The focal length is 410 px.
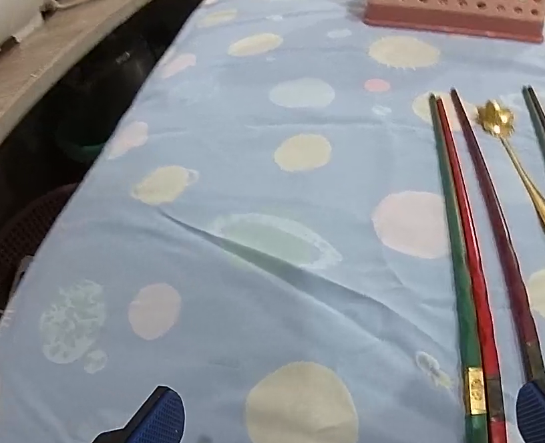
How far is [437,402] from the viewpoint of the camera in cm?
14.2

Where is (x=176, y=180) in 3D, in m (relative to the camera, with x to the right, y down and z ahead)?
(-0.061, -0.026, 0.256)

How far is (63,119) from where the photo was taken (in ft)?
2.033

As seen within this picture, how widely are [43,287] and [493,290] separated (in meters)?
0.256

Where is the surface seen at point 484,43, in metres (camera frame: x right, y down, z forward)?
(0.190, -0.175, 0.325)

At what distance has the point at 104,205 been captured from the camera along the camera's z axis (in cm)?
25.7

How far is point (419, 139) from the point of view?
0.798ft

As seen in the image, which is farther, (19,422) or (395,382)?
(19,422)

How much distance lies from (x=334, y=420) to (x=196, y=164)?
0.585 ft

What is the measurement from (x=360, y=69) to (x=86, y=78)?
467 mm

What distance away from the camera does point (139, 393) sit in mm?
169

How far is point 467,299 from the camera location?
0.166 m

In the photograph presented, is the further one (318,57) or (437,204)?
(318,57)

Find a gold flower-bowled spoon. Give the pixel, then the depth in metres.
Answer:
(523, 173), 0.213 metres

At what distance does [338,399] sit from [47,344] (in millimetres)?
162

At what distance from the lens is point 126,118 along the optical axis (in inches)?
13.16

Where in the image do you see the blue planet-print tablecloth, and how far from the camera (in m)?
[226,246], 0.213 m

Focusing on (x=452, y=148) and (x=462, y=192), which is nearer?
(x=462, y=192)

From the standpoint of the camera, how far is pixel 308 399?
0.506 feet
